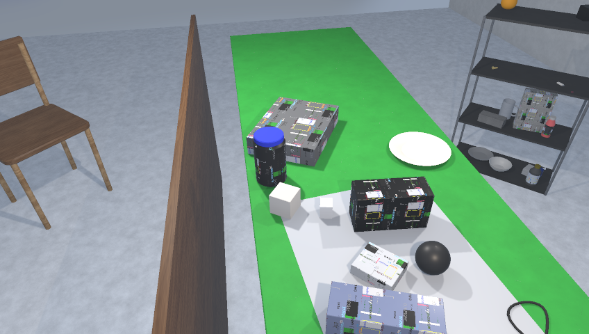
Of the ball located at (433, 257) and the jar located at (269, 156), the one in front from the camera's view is the ball.
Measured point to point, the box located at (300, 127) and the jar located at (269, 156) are 22.0 cm apart.
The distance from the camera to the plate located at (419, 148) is 114.3 cm.
